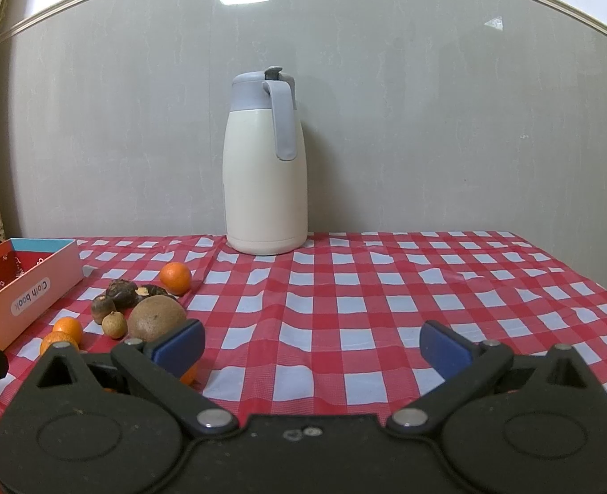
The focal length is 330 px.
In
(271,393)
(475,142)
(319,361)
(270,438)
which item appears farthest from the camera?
(475,142)

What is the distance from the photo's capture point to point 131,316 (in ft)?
0.861

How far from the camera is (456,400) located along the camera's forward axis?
0.197 ft

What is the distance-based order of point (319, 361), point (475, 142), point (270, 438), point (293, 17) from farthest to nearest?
1. point (475, 142)
2. point (293, 17)
3. point (319, 361)
4. point (270, 438)

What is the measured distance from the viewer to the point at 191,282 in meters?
0.376

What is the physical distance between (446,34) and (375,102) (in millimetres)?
205

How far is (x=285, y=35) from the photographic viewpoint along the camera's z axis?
49.9 cm

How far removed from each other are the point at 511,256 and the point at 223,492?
54.6 cm

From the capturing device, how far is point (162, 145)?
22.35 inches

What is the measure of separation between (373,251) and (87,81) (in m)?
0.658

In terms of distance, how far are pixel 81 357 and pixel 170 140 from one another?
576 millimetres

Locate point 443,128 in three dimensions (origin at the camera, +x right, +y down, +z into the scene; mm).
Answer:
(255, -218, 545)

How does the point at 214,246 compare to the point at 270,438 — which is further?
the point at 214,246

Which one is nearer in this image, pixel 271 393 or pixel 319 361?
pixel 271 393

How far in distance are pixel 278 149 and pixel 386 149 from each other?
0.250m

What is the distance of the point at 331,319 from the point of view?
325 mm

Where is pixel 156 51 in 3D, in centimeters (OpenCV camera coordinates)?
(-28.1, -36.9, 50.6)

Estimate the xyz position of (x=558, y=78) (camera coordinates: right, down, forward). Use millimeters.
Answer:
(550, -366, 489)

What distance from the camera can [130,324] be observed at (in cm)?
26.0

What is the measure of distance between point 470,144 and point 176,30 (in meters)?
0.598

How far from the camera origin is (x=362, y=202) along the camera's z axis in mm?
594

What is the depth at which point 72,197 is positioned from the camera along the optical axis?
0.601 meters

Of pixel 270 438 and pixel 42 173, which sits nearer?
pixel 270 438
